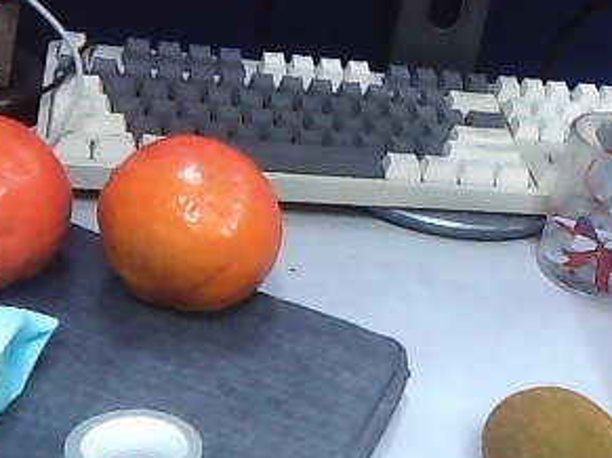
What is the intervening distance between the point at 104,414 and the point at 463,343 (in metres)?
0.21

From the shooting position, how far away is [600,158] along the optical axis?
524 mm

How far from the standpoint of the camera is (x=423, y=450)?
0.42m

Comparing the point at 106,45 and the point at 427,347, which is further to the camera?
the point at 106,45

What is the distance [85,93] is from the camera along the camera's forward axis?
0.60 metres

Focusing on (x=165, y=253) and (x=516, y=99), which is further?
(x=516, y=99)

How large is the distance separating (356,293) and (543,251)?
13.0cm

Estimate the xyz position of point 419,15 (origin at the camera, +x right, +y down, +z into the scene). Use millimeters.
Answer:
(80, -149, 685)

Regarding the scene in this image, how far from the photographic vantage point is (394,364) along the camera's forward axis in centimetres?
43.6

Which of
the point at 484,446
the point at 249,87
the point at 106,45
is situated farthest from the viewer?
the point at 106,45

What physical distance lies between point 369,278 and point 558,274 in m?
0.12

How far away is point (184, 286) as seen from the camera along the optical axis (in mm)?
427

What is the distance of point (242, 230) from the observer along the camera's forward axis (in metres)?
0.42

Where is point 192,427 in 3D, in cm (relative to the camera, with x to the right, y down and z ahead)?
(-4.5, 7.9, 38.3)

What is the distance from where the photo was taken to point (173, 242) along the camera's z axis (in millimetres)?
416

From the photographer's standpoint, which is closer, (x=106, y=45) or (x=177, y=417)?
(x=177, y=417)

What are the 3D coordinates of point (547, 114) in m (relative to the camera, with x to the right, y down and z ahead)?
(0.169, -0.081, 0.664)

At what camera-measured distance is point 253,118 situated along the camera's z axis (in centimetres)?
60.7

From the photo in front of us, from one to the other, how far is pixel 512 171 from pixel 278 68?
17.2 centimetres

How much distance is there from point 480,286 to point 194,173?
8.01 inches

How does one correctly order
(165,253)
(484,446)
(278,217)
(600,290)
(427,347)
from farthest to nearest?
(600,290) > (427,347) > (278,217) > (165,253) > (484,446)

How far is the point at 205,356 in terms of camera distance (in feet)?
1.40

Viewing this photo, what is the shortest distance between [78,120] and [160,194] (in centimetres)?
18.0
